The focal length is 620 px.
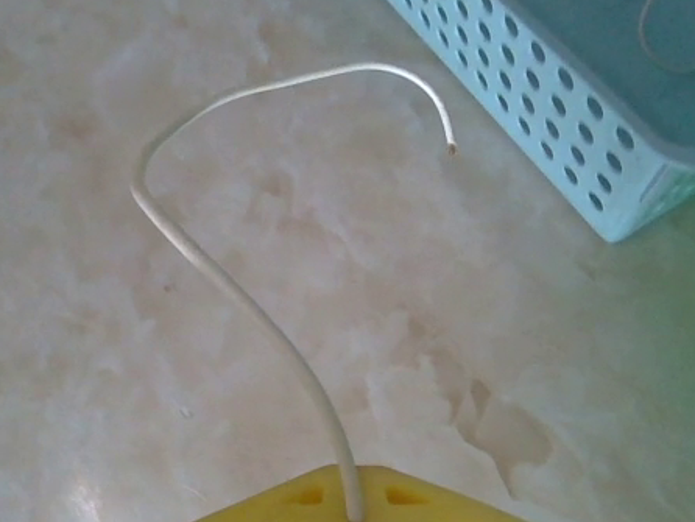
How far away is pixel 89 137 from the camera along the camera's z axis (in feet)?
1.034

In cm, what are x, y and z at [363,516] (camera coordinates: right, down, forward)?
(0.2, 3.1, 7.3)

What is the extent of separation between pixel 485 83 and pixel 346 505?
0.767 ft

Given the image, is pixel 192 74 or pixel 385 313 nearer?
pixel 385 313

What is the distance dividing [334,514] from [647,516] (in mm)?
192

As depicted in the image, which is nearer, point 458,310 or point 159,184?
point 458,310

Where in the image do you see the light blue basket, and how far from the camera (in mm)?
(535, 105), 239 mm

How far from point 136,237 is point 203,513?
0.129 meters

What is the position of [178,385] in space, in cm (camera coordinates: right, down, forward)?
(-7.2, 5.3, 25.9)

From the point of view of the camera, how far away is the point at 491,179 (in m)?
0.278

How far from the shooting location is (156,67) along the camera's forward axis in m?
0.328

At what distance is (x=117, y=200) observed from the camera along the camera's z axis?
0.980 feet

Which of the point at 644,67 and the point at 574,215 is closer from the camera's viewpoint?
the point at 574,215

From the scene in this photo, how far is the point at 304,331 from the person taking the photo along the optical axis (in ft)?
0.858

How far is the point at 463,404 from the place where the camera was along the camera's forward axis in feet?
0.793

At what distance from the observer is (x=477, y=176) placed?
10.98 inches

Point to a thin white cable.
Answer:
(209,261)

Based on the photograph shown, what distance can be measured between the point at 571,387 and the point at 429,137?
129mm

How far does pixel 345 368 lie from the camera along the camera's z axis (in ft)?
0.830
